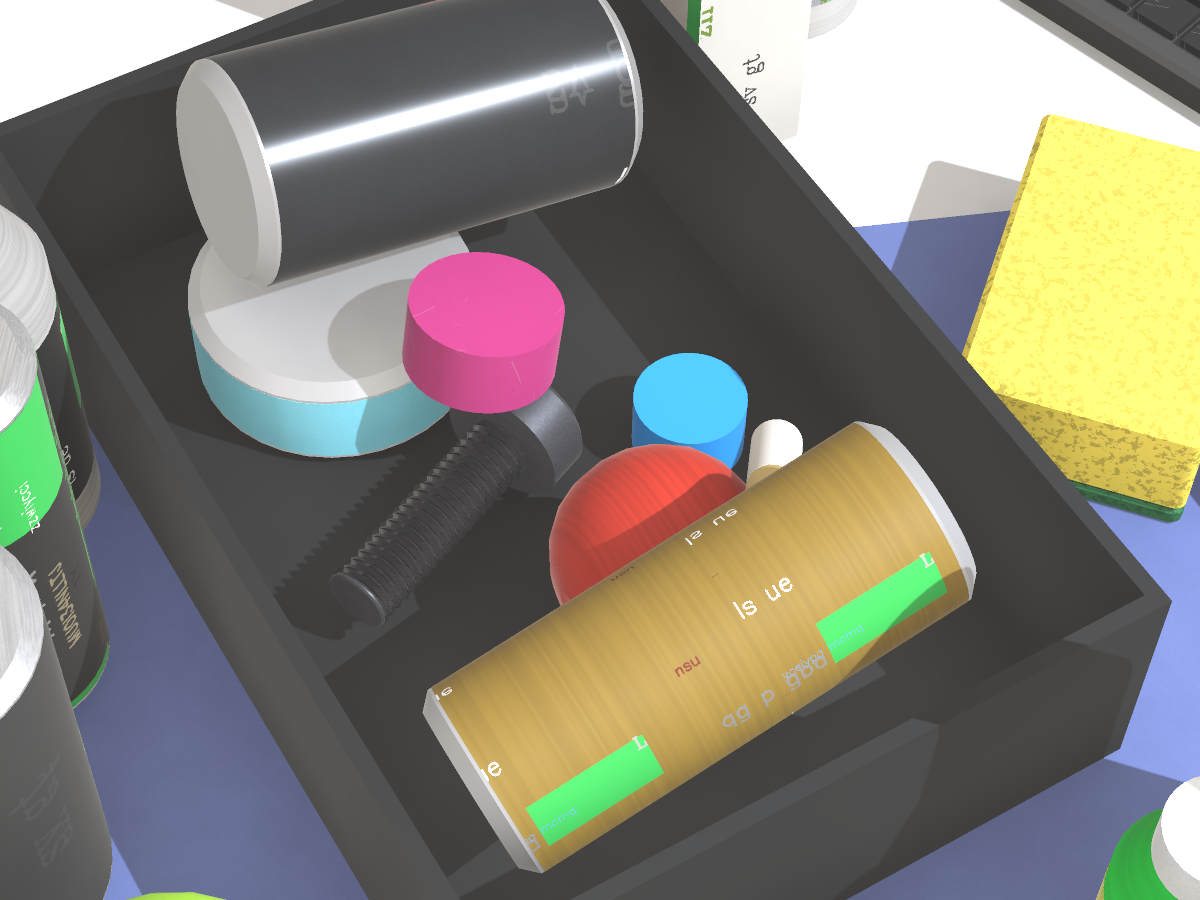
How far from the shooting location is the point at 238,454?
0.764m

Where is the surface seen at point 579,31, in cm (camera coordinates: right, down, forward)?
(-0.6, -12.0, 73.9)

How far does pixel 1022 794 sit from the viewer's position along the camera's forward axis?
0.698 metres

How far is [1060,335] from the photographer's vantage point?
2.453ft

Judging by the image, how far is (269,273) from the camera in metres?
0.719

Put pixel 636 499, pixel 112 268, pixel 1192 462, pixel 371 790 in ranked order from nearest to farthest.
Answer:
pixel 371 790
pixel 636 499
pixel 1192 462
pixel 112 268

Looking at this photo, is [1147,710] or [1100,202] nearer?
[1147,710]

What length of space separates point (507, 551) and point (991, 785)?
0.157 meters

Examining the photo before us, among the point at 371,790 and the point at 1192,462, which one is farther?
the point at 1192,462

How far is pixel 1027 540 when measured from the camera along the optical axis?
699mm

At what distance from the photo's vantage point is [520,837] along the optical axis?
614mm

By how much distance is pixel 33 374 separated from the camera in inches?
24.42

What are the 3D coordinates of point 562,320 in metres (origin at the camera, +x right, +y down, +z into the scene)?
(-0.010, -0.036, 0.722)

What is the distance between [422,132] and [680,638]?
18.0 cm

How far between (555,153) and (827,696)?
17.2 centimetres

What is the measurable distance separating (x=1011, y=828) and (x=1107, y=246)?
0.182m

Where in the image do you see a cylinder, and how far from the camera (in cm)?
(691, 406), 75.2 cm

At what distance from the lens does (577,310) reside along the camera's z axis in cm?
79.8
